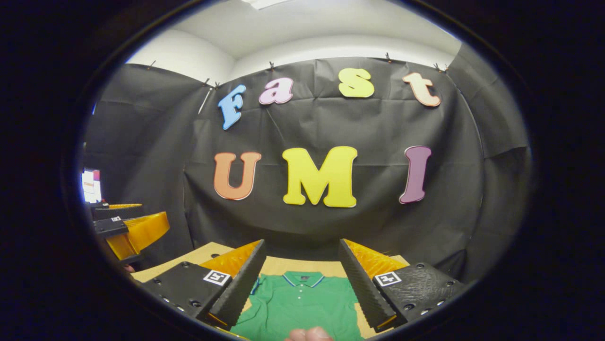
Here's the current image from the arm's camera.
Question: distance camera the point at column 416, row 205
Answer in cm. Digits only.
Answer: 57.8

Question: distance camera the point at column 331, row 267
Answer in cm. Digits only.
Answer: 60.3

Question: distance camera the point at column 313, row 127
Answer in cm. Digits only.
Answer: 69.7

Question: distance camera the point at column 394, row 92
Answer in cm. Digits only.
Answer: 56.9

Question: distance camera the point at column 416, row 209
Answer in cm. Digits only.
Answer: 57.9

